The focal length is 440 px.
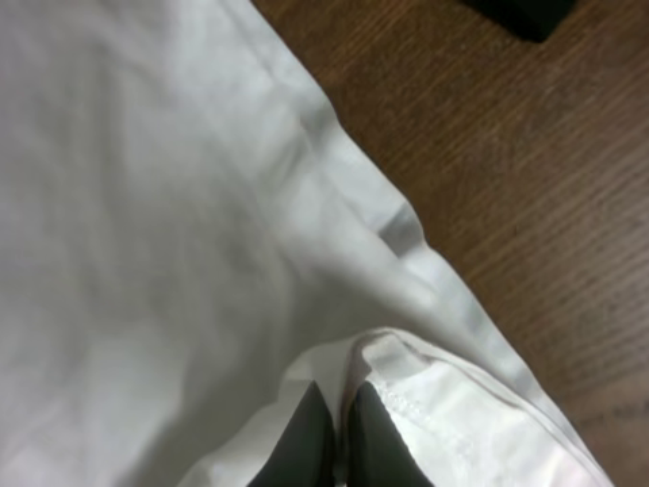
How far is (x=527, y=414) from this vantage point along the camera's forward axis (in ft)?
0.43

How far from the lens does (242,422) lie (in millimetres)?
153

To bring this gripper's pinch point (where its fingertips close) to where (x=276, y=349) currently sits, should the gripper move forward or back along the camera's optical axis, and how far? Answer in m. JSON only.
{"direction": "forward", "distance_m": 0.049}

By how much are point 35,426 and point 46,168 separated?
4.01 inches

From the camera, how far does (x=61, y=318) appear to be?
0.530 ft

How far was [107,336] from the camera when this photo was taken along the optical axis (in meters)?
0.16

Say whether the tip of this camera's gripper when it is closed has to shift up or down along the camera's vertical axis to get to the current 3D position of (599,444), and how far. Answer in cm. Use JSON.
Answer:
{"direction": "down", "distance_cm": 2.7}

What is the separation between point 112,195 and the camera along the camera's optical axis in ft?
0.48

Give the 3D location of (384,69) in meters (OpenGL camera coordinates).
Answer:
(0.017, 0.049, -0.122)

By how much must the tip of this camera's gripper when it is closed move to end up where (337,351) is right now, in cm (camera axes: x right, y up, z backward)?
(0.1, 0.1, -4.4)

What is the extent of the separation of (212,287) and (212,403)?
4.3 centimetres

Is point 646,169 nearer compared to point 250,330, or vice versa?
point 646,169

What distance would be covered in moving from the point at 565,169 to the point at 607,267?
1.19 inches

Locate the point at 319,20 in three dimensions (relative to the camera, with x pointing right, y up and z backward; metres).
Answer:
(-0.001, 0.063, -0.123)

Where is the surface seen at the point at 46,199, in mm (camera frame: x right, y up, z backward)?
(-95, 15, -153)

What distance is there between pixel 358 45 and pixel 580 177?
71mm

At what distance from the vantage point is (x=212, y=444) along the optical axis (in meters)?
0.16

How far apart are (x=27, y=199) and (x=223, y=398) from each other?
0.318 feet

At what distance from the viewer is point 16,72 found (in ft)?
0.48

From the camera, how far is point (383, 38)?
0.12 m

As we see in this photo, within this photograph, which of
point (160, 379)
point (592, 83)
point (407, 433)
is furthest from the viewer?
point (160, 379)

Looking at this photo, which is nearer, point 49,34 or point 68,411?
point 49,34

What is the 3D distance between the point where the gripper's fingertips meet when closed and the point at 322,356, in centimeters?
4.5

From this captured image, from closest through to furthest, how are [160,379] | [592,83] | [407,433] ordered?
[592,83] → [407,433] → [160,379]

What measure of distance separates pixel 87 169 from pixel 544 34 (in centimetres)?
14.3

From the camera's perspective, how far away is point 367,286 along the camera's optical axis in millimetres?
132

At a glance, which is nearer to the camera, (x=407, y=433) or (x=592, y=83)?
(x=592, y=83)
